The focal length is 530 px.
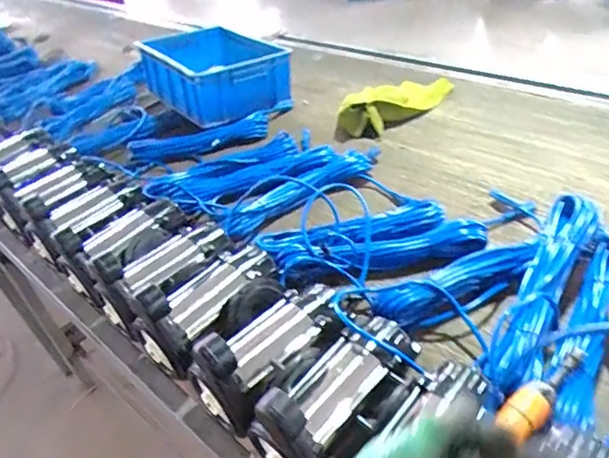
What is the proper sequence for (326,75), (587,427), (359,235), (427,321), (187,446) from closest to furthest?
(587,427), (427,321), (359,235), (187,446), (326,75)

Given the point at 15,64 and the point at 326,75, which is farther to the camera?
the point at 15,64

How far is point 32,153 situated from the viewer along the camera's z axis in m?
1.36

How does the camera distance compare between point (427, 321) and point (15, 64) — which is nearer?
point (427, 321)

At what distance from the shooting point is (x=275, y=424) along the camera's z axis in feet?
1.94

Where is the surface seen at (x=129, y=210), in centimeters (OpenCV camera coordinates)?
(-36.6, -3.8, 111.0)

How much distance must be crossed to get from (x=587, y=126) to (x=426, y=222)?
0.52 meters

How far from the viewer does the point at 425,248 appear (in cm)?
92.1

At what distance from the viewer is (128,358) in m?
0.94

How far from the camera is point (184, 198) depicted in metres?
1.15

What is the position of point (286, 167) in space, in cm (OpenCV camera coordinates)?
(-4.1, -13.8, 119.5)

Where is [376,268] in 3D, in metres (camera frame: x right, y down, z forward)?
(0.122, 0.067, 0.904)

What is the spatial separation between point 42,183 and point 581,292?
112.1 cm

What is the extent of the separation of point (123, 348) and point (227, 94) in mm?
736

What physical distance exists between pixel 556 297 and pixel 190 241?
0.61 m

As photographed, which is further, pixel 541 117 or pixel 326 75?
pixel 326 75

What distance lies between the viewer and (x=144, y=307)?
787 millimetres

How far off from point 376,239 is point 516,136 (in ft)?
1.69

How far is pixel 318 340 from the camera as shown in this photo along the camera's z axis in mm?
733

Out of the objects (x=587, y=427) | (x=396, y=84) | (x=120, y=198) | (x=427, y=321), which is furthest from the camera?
(x=396, y=84)

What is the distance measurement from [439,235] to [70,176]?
0.86 m

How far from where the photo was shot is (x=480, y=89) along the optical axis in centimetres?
138.7

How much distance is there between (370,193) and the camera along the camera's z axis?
113.2cm
